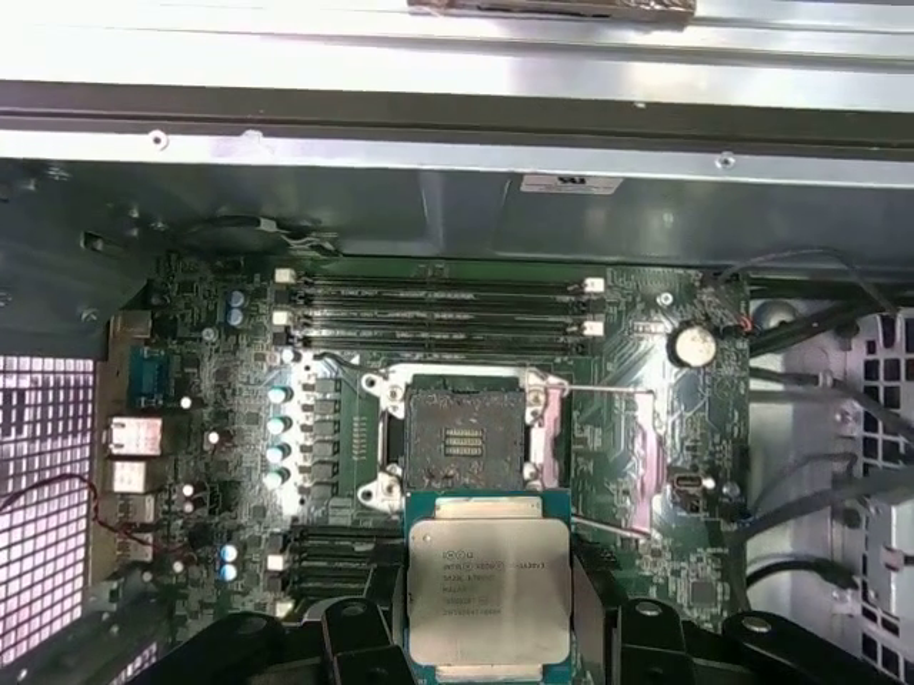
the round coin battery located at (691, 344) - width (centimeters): 2
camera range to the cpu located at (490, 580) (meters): 0.15
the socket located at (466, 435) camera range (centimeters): 28
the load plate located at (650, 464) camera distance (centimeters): 28
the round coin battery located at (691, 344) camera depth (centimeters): 28
